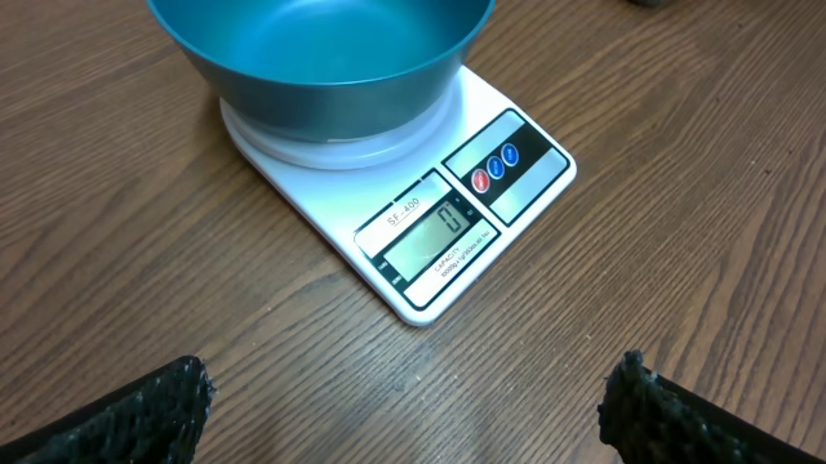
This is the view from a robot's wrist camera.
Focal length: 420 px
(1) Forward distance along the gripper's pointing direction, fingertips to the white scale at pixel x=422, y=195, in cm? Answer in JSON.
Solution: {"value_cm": 15.4}
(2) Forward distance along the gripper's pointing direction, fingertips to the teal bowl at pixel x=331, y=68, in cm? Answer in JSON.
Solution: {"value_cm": 19.8}
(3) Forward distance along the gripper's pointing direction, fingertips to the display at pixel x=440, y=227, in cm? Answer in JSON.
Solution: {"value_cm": 14.2}
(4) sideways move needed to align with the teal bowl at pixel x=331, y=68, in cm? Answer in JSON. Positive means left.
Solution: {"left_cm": 5.0}
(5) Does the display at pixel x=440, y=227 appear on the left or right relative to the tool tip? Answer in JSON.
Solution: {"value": "right"}
